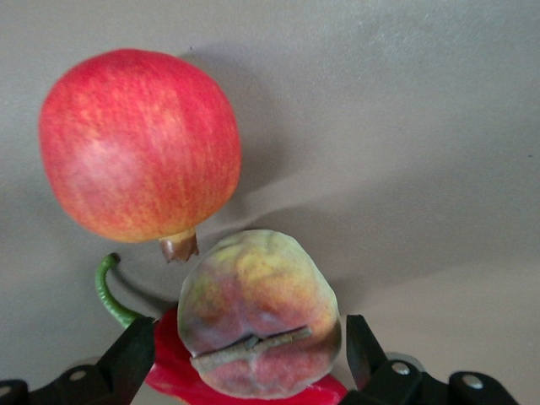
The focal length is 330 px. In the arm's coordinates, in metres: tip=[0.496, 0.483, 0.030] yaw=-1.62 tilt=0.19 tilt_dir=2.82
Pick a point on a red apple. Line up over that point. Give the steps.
Red apple: pixel (138, 143)
Spot straight below the gripper: (250, 322)
Gap right in the image ≈ -0.031 m
Gap up in the image ≈ 0.094 m
Image right, in the arm's axes = (cos(yaw), sin(yaw)) = (cos(-1.62), sin(-1.62)) = (-0.049, -0.999)
Image up, in the arm's axes = (-sin(yaw), cos(yaw)) = (0.999, -0.049)
Move = gap right × image right + gap up × image up = -0.031 × (-0.049, -0.999) + 0.094 × (0.999, -0.049) = (0.095, 0.026) m
Goal = tip + move = (0.496, 0.483) + (0.095, 0.026) = (0.591, 0.509) m
Length of the move = √(0.095² + 0.026²) = 0.098 m
Already lined up (within 0.02 m)? 0.098 ≥ 0.02, so no
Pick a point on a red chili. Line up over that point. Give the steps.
Red chili: pixel (169, 364)
Spot straight below the gripper: (250, 322)
Gap right in the image ≈ -0.046 m
Gap up in the image ≈ -0.029 m
Image right, in the arm's axes = (cos(yaw), sin(yaw)) = (cos(-1.62), sin(-1.62)) = (-0.049, -0.999)
Image up, in the arm's axes = (-sin(yaw), cos(yaw)) = (0.999, -0.049)
Move = gap right × image right + gap up × image up = -0.046 × (-0.049, -0.999) + (-0.029) × (0.999, -0.049) = (-0.027, 0.047) m
Goal = tip + move = (0.496, 0.483) + (-0.027, 0.047) = (0.469, 0.530) m
Length of the move = √((-0.027)² + 0.047²) = 0.054 m
Already lined up (within 0.02 m)? 0.054 ≥ 0.02, so no
